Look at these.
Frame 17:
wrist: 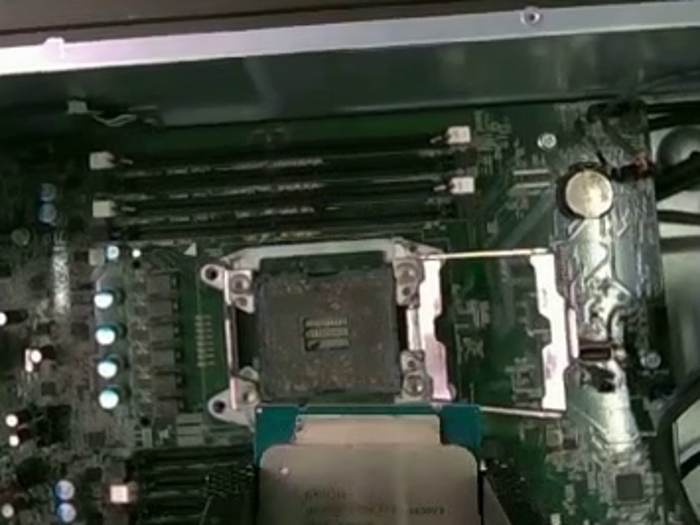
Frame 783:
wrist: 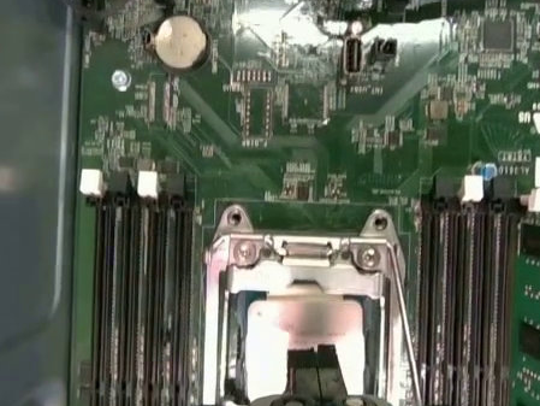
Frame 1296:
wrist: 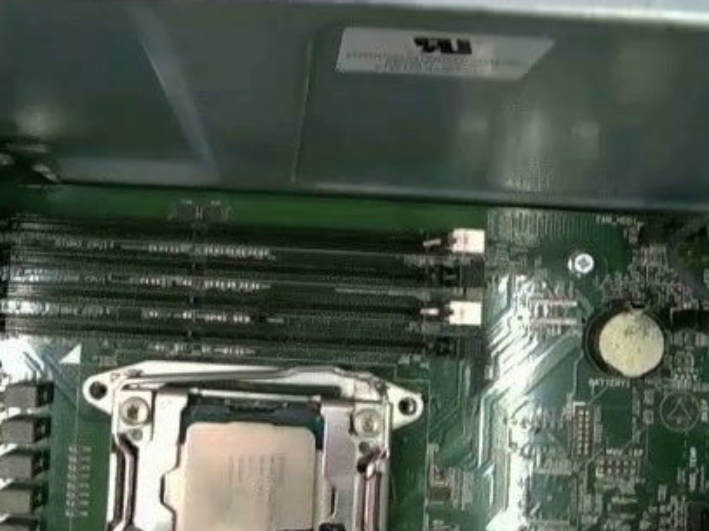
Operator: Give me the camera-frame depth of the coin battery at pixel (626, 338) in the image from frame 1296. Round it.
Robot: 0.22 m.
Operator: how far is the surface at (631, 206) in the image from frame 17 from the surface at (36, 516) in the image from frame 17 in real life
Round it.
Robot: 0.28 m.
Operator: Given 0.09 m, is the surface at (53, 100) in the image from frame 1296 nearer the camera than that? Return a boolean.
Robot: False
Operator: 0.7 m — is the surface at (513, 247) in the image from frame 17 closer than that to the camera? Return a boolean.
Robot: True
